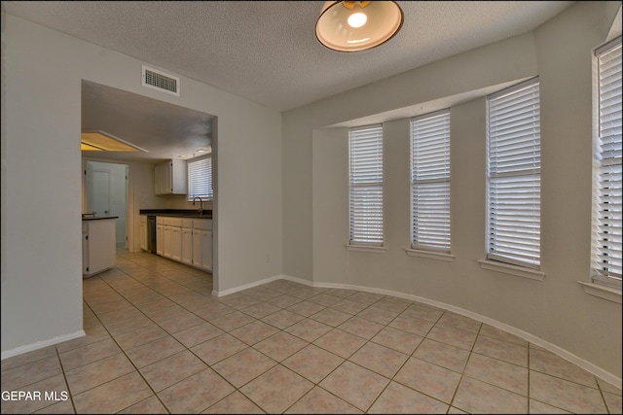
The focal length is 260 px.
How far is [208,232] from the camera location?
412 cm

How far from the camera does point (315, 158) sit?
11.7ft

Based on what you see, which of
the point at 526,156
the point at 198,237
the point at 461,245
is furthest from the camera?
the point at 198,237

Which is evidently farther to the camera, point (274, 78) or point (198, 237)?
point (198, 237)

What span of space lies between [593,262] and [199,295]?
3.70 metres

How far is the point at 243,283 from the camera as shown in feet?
11.4

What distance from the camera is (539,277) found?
2045 mm

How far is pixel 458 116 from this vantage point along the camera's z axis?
8.61 feet

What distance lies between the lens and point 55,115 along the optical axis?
2.04 m

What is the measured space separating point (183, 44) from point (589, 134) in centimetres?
315

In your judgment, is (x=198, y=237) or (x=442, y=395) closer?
(x=442, y=395)

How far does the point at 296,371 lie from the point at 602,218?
226 centimetres

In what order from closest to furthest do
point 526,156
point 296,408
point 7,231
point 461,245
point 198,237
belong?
point 296,408, point 7,231, point 526,156, point 461,245, point 198,237

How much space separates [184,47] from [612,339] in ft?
12.3

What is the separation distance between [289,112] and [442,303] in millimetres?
3228

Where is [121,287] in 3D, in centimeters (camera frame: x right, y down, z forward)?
(-263, 110, 355)

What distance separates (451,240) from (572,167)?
3.77 feet

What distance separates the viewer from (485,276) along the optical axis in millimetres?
2434

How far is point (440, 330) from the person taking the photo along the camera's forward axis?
2.29 m

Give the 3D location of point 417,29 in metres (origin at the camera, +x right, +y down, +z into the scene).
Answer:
(0.84, -1.41, 2.04)

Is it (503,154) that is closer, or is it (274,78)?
(503,154)

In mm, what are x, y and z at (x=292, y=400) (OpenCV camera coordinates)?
(-109, 1113, 1476)

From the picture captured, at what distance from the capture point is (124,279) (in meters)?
3.93
